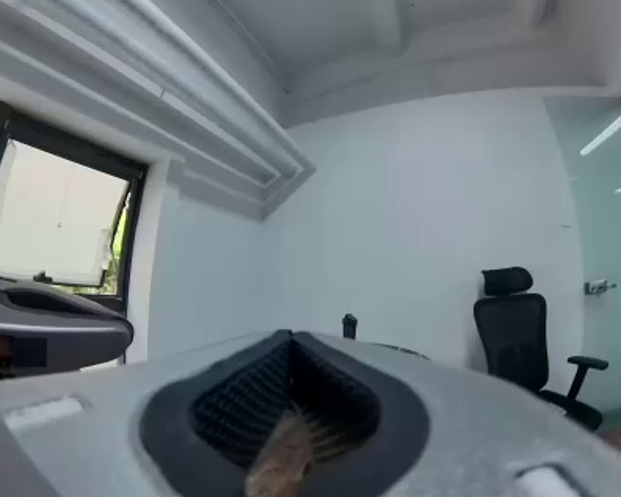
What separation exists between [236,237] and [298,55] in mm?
2144

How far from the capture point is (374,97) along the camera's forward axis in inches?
77.91

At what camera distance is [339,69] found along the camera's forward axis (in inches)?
85.83

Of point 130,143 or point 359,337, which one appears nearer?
point 130,143

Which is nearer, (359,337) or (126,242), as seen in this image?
(126,242)

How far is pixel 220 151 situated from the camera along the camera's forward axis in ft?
5.471

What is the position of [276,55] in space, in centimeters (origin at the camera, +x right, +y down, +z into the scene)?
(-33.9, -214.3, 211.3)

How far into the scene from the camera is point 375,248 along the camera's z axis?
5.798 ft

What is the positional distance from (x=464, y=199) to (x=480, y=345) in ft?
3.267

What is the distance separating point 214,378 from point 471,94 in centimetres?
237.1

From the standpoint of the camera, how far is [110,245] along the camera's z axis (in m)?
1.309

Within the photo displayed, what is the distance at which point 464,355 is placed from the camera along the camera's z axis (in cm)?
143.5

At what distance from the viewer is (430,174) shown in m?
1.643

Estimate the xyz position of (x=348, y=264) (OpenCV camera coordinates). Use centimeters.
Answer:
(29.7, 12.3, 184.4)

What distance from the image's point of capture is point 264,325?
209.7cm

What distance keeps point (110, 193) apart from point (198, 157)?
0.689 meters

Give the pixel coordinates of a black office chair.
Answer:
(518, 341)

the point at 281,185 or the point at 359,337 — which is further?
the point at 281,185
